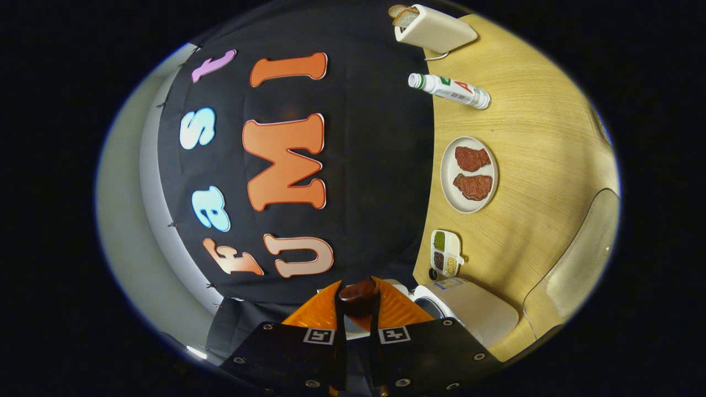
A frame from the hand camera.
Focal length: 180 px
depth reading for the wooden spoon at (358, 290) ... 103 mm
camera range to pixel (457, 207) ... 413 mm
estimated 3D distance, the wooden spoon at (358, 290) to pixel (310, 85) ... 652 mm
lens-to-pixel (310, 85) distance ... 468 mm
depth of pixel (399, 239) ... 799 mm
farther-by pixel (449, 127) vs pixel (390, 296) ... 310 mm
